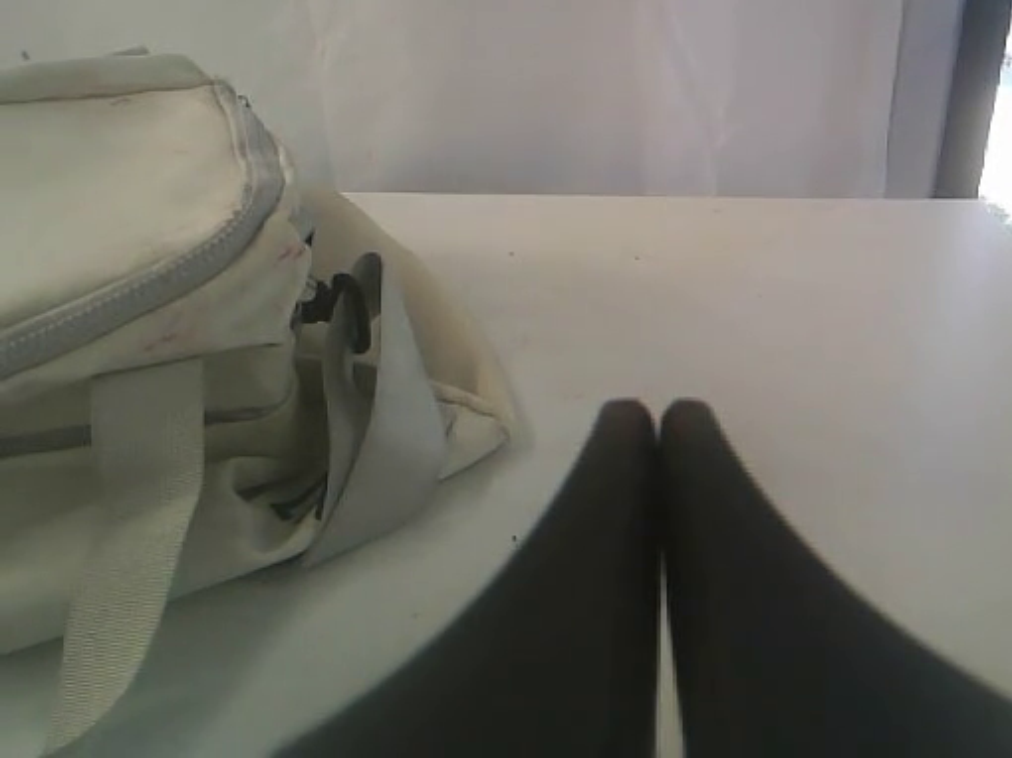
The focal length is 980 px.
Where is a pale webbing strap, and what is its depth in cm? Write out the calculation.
Position in the image: (147, 409)
Opposite edges: (112, 705), (155, 368)
Size in the image = √((155 - 112)² + (705 - 368)²) = 340 px
True size ≈ 11.4 cm
Depth = focal length × true size / size in the image = 980 × 11.4 / 340 = 32.9 cm
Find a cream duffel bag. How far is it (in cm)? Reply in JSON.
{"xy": [245, 385], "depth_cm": 39.9}
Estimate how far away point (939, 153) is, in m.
0.844
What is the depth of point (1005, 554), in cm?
41.3
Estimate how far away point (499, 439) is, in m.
0.462
